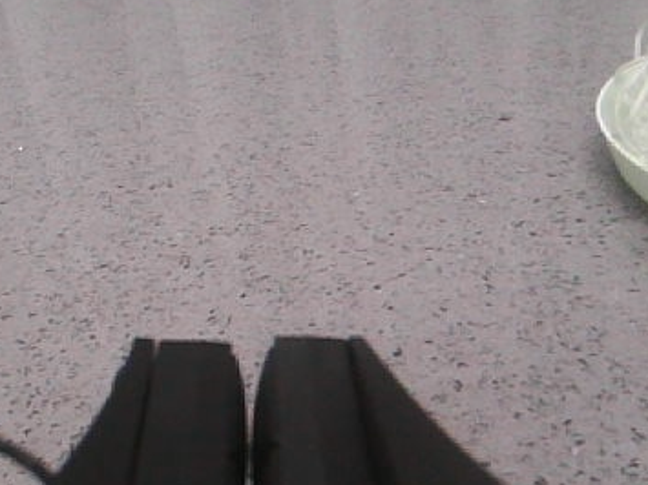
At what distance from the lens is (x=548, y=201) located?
31.9 cm

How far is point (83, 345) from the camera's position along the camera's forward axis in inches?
10.39

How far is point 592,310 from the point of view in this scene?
262 mm

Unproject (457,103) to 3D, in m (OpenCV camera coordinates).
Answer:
(0.060, -0.063, 0.407)

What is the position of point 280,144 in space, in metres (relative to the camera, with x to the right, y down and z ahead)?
(-0.019, -0.042, 0.382)

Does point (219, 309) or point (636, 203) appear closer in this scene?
point (219, 309)

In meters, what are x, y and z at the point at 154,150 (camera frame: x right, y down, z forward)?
(-0.075, -0.041, 0.388)

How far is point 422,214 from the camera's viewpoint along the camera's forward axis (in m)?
0.318

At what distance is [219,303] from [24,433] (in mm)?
72

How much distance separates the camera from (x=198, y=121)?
41.4cm

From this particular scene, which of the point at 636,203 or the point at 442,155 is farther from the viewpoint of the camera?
the point at 442,155

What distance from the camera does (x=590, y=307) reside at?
0.264 meters

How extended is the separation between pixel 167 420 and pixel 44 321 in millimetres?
194

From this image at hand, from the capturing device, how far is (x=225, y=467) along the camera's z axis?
89 millimetres

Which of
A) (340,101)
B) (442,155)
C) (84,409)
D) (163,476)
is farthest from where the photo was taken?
(340,101)

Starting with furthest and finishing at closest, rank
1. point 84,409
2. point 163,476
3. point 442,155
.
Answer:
point 442,155 → point 84,409 → point 163,476

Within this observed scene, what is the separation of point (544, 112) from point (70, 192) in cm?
20.2

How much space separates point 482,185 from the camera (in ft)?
1.095

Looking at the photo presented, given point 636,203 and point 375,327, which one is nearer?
point 375,327

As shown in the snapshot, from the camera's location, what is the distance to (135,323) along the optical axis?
0.890ft

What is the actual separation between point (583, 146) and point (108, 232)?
185 millimetres

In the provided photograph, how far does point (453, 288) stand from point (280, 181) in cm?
10.1
